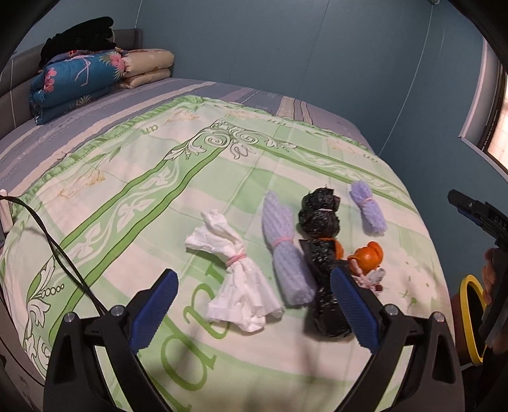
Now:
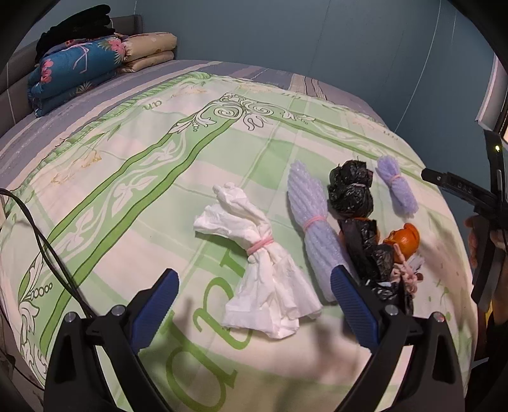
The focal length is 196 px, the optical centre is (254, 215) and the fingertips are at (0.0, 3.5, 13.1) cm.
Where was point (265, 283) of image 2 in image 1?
[238, 288]
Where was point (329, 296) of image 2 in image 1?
[290, 300]
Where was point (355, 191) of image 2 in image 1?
[320, 215]
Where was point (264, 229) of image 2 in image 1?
[239, 247]
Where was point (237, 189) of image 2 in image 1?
[219, 214]
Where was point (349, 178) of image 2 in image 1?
[317, 204]
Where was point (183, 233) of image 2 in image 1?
[176, 248]
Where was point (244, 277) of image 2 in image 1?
[223, 283]
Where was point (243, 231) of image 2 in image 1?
[223, 248]
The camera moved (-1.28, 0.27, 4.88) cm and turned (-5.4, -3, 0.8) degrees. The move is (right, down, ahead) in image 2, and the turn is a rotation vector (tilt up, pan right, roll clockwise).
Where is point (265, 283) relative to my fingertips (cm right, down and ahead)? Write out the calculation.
Same point in image 1: (238, 288)
Lens distortion: small
Without the rotation = (238, 288) rotated by (5.4, 3, -0.8) degrees = (249, 268)
Shift in x = 249 - 265 = -16 px
Pixels from centre = 249 - 254 = -5 px
Depth = (focal length * move right - pixels from centre * move ahead) / shift = (196 * (-1.28) - (-5) * 4.88) / (-16) = (-250.88 - (-24.4)) / (-16) = -226.48 / (-16) = 14.2 cm
Right of the camera: about 0.8 cm
Down from the camera: about 5.2 cm
Offset = (right, down, depth) - fingertips = (0.8, 5.2, 14.2) - (0.0, 3.5, 13.1) = (0.8, 1.7, 1.1) cm
Is that point where the fingertips would close? no
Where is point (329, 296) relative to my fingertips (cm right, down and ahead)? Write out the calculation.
Same point in image 1: (290, 300)
Lens distortion: too large to triangulate
Depth: about 14.1 cm
Right of the camera: about 6.1 cm
Down from the camera: about 6.6 cm
Offset = (right, down, depth) - fingertips = (6.1, 6.6, 14.1) - (0.0, 3.5, 13.1) = (6.1, 3.1, 1.0) cm
Is that point where the fingertips would close? no
